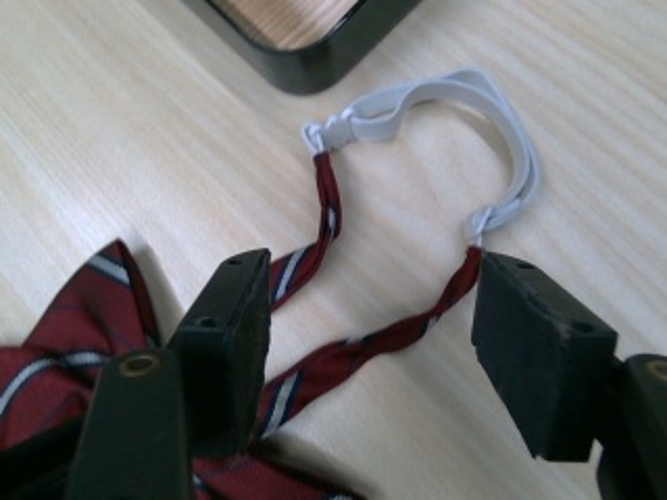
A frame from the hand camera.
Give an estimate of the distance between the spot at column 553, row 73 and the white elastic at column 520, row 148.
Roughly 1.3 inches.

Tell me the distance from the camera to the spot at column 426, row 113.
Roughly 6.4 inches.

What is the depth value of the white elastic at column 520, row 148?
Roughly 6.0 inches.

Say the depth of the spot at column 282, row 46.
Roughly 6.3 inches.

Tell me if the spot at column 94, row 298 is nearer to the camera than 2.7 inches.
Nope.

